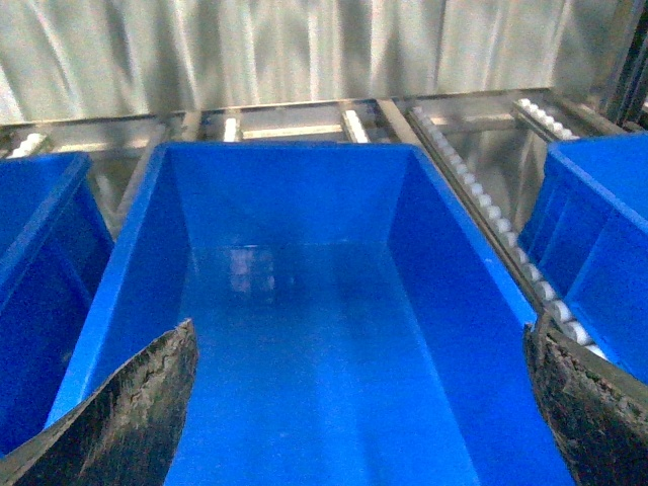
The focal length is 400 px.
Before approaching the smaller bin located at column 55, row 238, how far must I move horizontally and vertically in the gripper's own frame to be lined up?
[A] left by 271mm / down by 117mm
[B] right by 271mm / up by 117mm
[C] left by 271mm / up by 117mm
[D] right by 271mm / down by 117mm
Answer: [A] left by 271mm / down by 117mm
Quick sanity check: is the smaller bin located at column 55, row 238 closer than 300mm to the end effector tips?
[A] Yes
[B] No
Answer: [B] No
